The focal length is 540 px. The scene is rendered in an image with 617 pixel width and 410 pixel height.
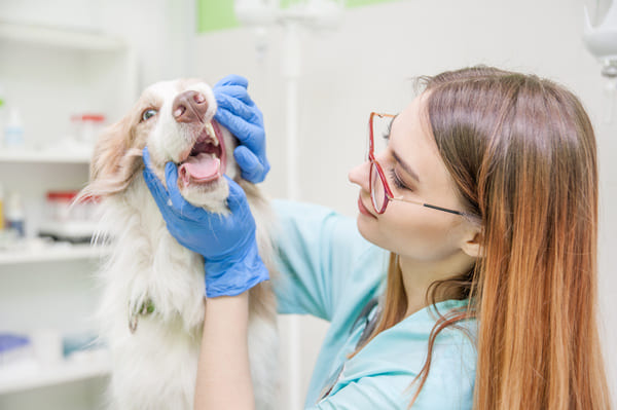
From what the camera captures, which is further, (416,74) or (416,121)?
(416,74)

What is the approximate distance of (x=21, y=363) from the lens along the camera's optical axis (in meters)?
1.97

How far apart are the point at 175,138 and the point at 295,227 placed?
0.40 meters

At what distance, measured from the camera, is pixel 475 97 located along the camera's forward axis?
742 millimetres

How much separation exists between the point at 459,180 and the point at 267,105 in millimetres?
1296

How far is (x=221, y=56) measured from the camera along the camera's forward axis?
218 cm

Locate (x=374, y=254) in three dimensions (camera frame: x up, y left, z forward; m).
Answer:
(-0.10, -0.13, 1.07)

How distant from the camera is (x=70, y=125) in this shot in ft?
7.39

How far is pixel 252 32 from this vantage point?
201cm

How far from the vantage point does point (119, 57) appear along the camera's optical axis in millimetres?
2180

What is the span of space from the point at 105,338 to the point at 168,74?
154cm

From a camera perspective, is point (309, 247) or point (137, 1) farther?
point (137, 1)

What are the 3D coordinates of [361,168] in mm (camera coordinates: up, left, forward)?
(58, -83, 849)

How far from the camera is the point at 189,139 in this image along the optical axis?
81 cm

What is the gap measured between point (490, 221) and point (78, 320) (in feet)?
6.81

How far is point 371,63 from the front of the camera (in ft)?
5.23

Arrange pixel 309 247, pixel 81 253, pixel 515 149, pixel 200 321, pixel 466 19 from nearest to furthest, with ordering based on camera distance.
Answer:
pixel 515 149 → pixel 200 321 → pixel 309 247 → pixel 466 19 → pixel 81 253

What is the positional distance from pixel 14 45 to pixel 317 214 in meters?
1.63

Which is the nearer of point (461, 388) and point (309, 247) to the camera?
point (461, 388)

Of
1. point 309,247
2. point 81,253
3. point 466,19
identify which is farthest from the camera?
point 81,253

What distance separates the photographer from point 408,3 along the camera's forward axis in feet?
4.88

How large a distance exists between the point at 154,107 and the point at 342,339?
0.57 meters

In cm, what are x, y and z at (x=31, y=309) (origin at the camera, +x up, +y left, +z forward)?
(-43, 114, 223)
